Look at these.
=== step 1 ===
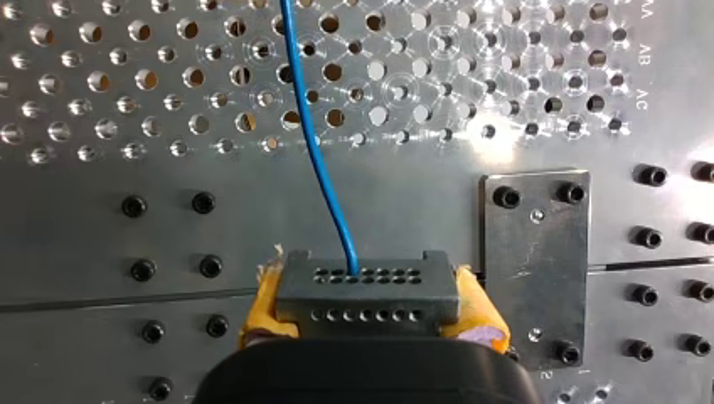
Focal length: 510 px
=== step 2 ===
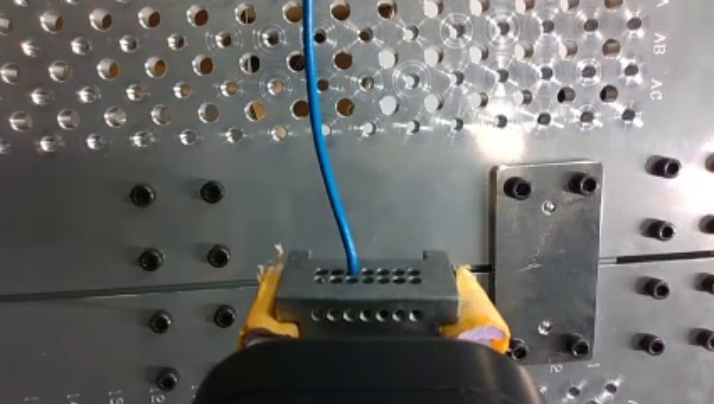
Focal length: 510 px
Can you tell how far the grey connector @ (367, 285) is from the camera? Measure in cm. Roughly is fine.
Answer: 12 cm
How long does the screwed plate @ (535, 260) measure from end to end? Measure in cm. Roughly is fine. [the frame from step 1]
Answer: 10 cm
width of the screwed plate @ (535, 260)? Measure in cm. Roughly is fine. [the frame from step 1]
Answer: 5 cm
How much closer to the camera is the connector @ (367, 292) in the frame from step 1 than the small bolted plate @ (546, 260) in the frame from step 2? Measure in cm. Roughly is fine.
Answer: 13 cm
